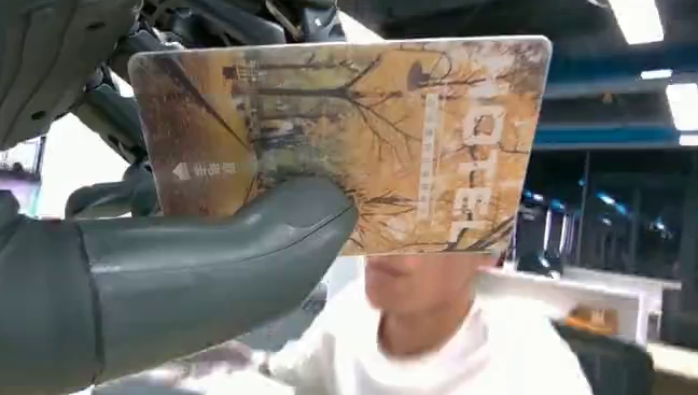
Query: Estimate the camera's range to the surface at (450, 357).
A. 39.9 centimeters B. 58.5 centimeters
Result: B. 58.5 centimeters
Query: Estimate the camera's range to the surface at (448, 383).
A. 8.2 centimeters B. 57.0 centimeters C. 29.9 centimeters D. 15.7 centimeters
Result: B. 57.0 centimeters
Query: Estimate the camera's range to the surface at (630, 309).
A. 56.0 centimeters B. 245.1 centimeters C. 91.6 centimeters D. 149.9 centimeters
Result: B. 245.1 centimeters
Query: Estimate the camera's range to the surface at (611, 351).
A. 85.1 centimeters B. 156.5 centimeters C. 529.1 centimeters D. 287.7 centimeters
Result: A. 85.1 centimeters
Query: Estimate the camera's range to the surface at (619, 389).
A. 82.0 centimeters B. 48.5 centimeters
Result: A. 82.0 centimeters
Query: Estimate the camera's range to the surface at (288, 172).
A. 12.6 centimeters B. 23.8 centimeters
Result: A. 12.6 centimeters
